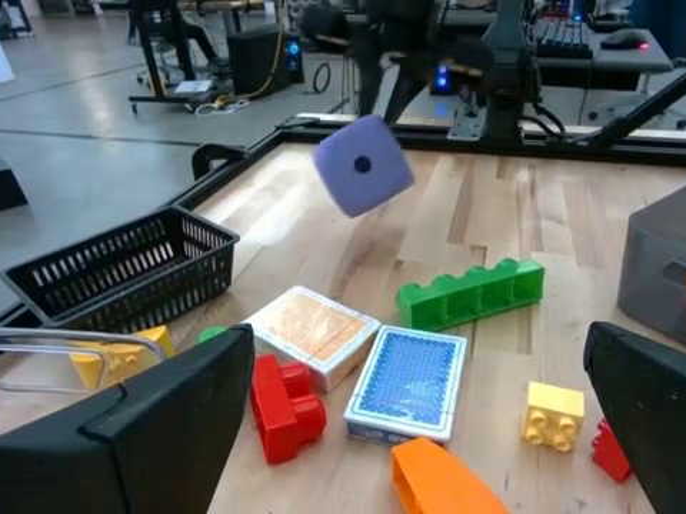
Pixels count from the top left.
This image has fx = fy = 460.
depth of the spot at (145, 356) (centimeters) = 33.5
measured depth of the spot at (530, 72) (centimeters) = 63.3
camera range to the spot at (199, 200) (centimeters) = 60.4
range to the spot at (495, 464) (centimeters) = 26.4
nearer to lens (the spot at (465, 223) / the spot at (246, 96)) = spot at (465, 223)
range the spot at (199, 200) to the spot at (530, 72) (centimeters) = 48.5
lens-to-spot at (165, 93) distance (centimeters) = 407.1
